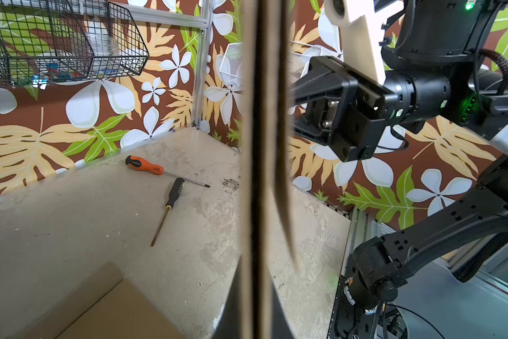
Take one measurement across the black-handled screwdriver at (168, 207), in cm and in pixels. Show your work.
Real span ≈ 18.3 cm
Edge pixels: (152, 246), (181, 177)
Apparent span = √((181 − 152)² + (246 − 177)²) = 75 px
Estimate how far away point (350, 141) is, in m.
0.202
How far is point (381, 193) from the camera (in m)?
0.679
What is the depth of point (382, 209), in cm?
69.2
